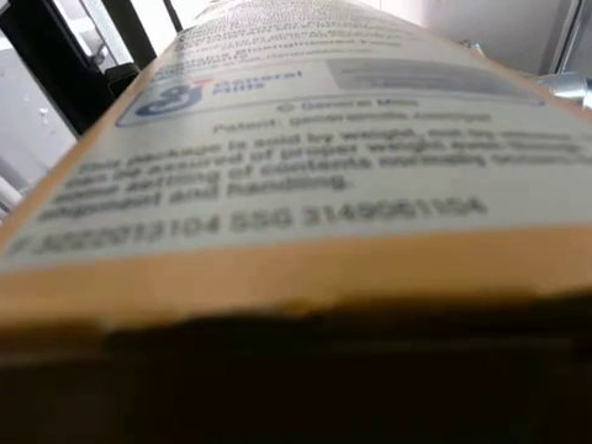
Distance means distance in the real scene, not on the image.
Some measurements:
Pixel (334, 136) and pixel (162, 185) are 27mm apart.
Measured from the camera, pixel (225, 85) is 82mm away.
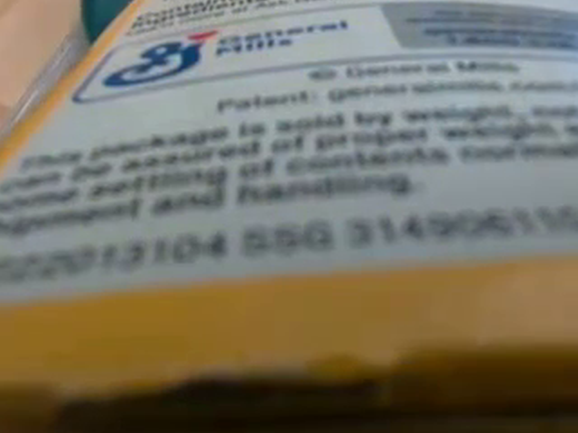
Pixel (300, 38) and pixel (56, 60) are 426mm apart.
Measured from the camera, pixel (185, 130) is 66mm away.
